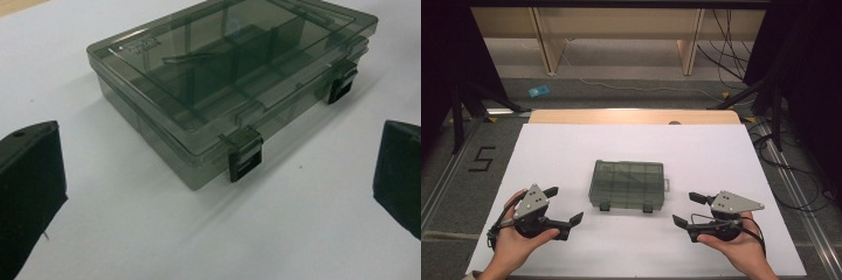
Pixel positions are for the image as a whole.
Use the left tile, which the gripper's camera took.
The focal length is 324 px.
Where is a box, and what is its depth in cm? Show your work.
Position in the image: (228, 70)
Edges: (129, 124), (374, 33)
Apparent span = sqrt((374 - 129)^2 + (124 - 33)^2) = 261 px
Physical span ≈ 21.8 cm
Distance = focal length * physical span / apparent span = 324 * 21.8 / 261 = 27.1 cm
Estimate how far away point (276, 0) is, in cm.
33.0
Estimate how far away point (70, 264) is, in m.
0.190
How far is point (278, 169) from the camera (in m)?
0.226
